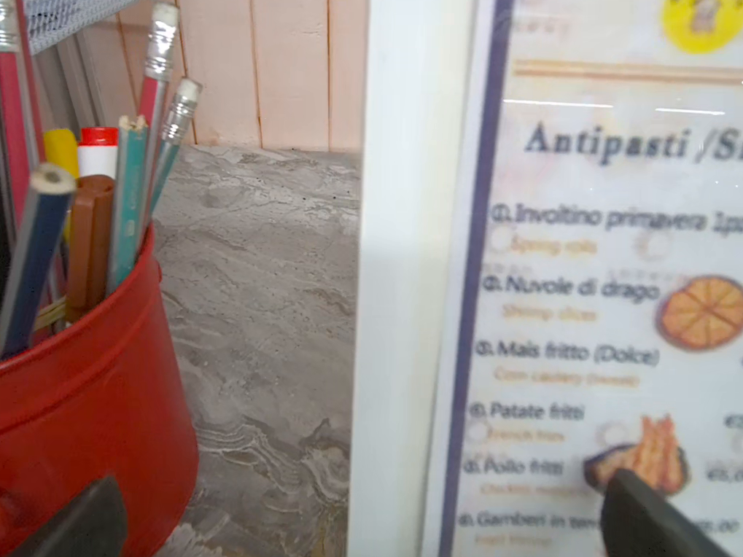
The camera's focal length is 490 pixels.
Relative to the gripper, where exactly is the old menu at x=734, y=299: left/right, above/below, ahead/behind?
2.6 inches right, 1.5 inches up, 0.3 inches forward.

